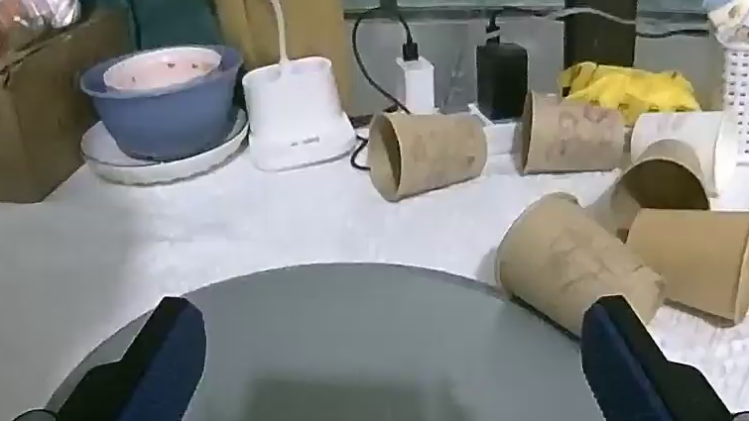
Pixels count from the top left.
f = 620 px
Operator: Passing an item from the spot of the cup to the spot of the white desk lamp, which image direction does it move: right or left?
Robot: Left
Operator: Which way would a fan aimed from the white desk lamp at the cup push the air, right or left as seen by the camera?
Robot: Right
